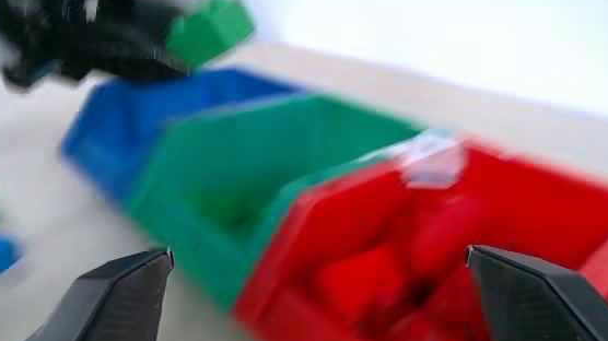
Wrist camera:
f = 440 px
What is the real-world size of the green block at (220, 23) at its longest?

1.8 inches

